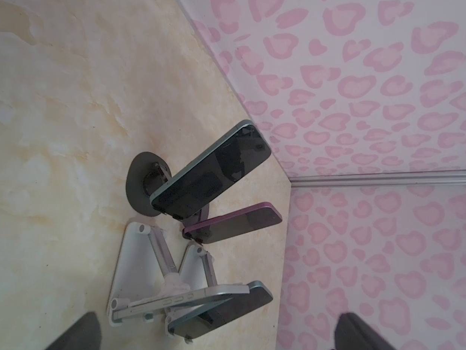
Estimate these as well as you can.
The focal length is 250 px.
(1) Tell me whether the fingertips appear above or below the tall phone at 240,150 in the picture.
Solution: below
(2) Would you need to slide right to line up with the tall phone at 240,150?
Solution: yes
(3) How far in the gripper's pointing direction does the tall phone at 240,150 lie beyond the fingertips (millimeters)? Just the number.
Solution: 203
